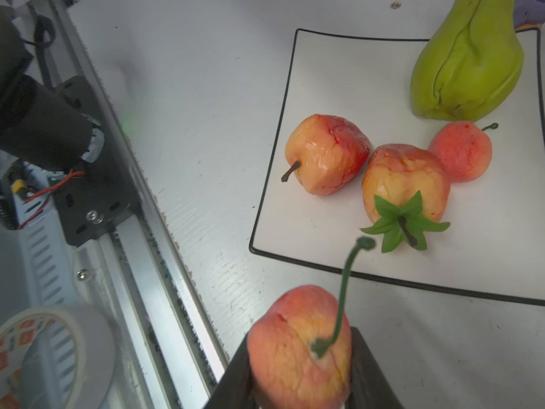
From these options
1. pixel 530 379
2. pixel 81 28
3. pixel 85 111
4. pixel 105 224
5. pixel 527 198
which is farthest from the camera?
pixel 81 28

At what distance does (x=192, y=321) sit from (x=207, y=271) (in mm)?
36

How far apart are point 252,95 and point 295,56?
63mm

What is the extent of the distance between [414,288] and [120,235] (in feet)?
0.817

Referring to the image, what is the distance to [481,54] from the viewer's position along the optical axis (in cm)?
14.3

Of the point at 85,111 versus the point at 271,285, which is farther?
the point at 85,111

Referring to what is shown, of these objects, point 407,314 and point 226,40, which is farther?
point 226,40

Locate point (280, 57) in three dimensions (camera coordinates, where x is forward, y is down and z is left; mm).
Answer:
(253, -150, -10)

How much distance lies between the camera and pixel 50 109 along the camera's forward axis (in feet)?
0.591

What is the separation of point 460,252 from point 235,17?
1.089 feet

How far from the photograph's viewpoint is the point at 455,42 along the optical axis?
0.492ft

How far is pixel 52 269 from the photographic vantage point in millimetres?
217

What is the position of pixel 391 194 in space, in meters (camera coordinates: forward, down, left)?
(0.145, -0.006, -0.079)

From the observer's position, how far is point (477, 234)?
0.160 metres

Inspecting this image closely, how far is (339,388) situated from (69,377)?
215 millimetres

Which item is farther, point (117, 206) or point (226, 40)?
point (226, 40)

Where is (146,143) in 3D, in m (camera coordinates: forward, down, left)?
(0.247, -0.059, 0.130)

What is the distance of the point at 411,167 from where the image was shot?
0.145 metres

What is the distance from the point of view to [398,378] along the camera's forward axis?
14.5 centimetres

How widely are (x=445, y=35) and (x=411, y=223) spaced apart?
0.130 metres

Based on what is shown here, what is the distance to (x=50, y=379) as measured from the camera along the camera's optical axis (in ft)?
0.585

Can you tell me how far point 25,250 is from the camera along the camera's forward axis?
0.229 meters

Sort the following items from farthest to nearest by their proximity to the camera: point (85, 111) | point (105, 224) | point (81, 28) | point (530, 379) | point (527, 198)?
point (81, 28)
point (85, 111)
point (105, 224)
point (527, 198)
point (530, 379)
